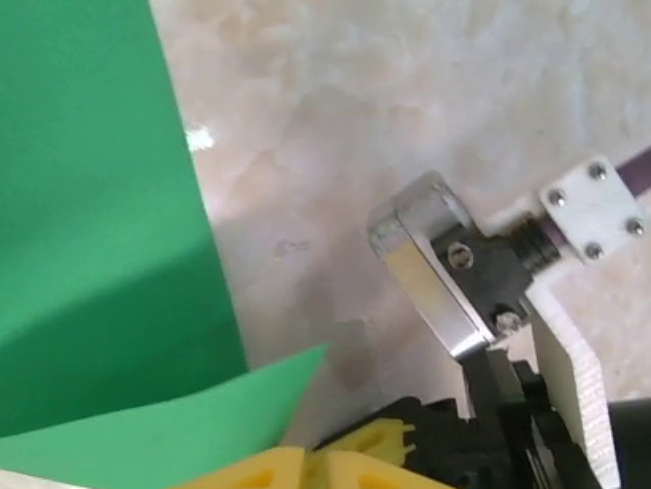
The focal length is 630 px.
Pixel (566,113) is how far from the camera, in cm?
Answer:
Estimated at 30.1cm.
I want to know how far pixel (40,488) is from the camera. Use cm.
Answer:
Estimated at 15.1cm.
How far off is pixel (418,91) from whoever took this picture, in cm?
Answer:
Maybe 23.3cm.
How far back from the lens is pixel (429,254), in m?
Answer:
The camera is 0.136m from pixel (429,254).
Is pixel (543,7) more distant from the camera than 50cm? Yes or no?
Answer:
no
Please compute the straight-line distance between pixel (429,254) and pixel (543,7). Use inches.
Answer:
About 7.9in, straight-line.
